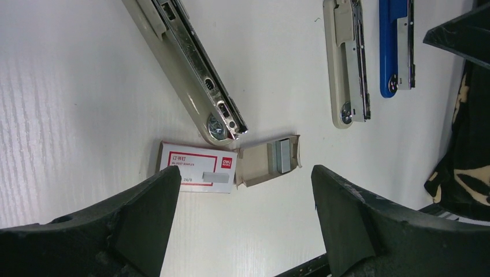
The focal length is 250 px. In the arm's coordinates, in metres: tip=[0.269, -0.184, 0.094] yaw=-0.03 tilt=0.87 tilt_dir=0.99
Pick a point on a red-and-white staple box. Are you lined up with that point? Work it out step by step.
Red-and-white staple box: pixel (198, 167)
Going straight down, the gripper lands at: (200, 148)
Gap right in the picture ≈ -0.003 m
Gap up in the picture ≈ -0.016 m
Picture right, in the arm's axes = (cos(yaw), sin(yaw)) = (cos(-0.03), sin(-0.03)) = (1.000, -0.030)
Picture up, in the arm's axes = (-sin(yaw), cos(yaw)) = (0.030, 1.000)
Move = gap right · picture right + gap up · picture up = -0.003 · (1.000, -0.030) + (-0.016) · (0.030, 1.000) = (-0.003, -0.016) m
Target = tip + move = (0.269, -0.184) + (-0.003, -0.016) = (0.266, -0.200) m
Distance to move = √((-0.003)² + (-0.016)²) = 0.016 m
Lined up (within 0.02 m)? 0.016 < 0.02, so yes
